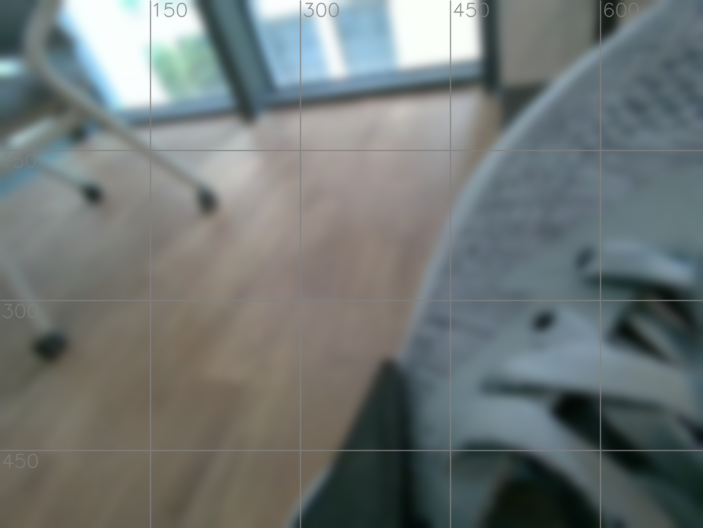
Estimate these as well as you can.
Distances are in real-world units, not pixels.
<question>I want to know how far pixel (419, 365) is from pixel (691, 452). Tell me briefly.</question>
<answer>Around 0.043 metres, point to point.</answer>
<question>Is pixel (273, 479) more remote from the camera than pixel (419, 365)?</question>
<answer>Yes</answer>
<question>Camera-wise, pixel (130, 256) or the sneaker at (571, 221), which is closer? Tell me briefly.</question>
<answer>The sneaker at (571, 221), I think.</answer>
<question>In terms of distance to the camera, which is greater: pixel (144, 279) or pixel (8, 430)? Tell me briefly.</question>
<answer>Pixel (144, 279) is more distant.</answer>
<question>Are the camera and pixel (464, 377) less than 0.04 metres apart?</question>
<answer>No</answer>
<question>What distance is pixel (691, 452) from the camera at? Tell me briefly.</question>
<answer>It's 0.061 metres away.</answer>
